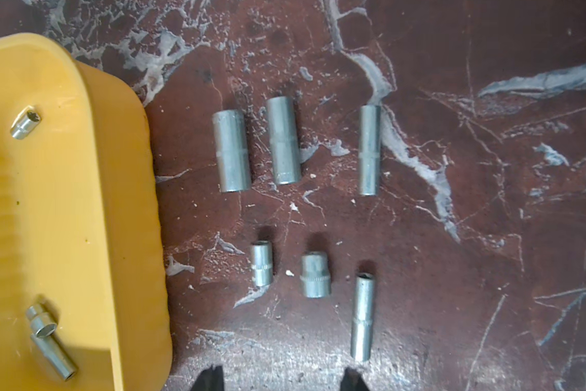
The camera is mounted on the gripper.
A tight bounding box around the slim socket at [228, 120] must grow to also include the small silver socket at [317, 278]. Which side edge has to be pushed outward, the left or right one?
A. left
B. right
Answer: B. right
If the small silver socket at [317, 278] and the slim socket at [228, 120] traded places in a tray, with the small silver socket at [317, 278] moving to where the slim socket at [228, 120] is, which way in the image would the small silver socket at [317, 278] move, right or left?
A. left
B. right
Answer: A. left
